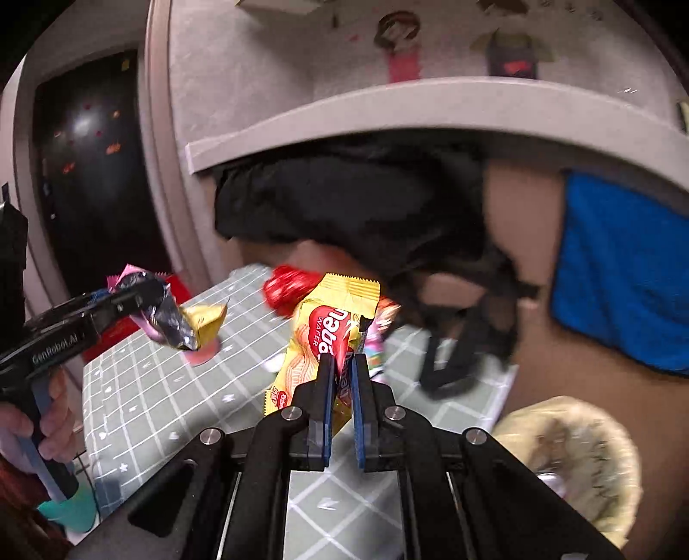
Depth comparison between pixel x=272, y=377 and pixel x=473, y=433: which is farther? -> Pixel x=272, y=377
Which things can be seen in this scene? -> Two black grippers, a yellow packet, a crumpled wrapper, a checked table cover, a black bag, a blue cloth, a lined bin and a dark door.
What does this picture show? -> A black gripper holds a yellow snack packet over a table with a grey checked cover, while a second gripper at the left holds another crumpled wrapper.
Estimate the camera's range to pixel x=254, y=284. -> 57.1 cm
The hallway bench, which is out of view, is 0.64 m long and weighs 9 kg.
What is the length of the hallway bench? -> 0.64 m
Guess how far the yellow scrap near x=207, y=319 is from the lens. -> 15.2 cm
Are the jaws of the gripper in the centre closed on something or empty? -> They are closed on a packet.
